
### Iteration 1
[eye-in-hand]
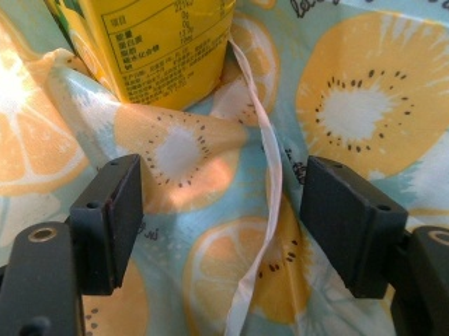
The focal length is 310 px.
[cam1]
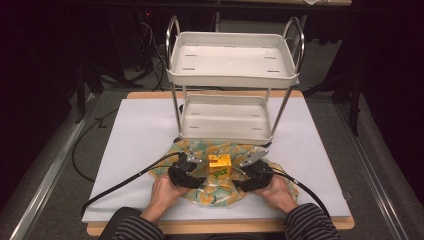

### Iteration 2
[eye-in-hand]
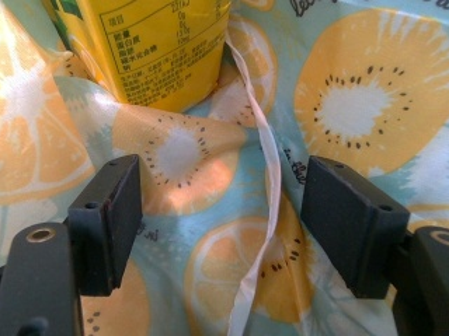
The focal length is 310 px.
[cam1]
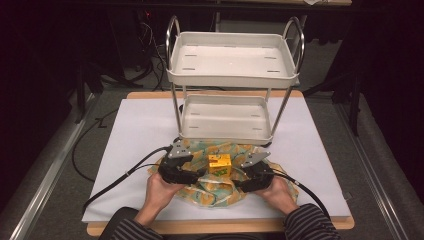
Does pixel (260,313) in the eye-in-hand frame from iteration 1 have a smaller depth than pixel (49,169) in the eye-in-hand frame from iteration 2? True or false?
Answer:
False
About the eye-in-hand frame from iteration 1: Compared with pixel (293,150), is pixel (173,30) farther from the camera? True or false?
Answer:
False
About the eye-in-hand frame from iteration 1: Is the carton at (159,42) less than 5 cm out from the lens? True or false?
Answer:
False
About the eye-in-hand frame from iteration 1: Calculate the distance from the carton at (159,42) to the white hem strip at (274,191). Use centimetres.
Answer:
6.3 cm
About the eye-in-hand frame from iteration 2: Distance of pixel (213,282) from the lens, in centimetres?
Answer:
10.8 cm
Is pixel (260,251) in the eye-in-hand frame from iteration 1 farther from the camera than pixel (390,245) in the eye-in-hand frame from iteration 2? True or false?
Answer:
True
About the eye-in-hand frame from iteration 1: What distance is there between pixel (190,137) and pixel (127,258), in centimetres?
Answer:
4.5 cm
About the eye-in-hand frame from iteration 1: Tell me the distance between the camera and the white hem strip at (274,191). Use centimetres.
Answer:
11.0 cm
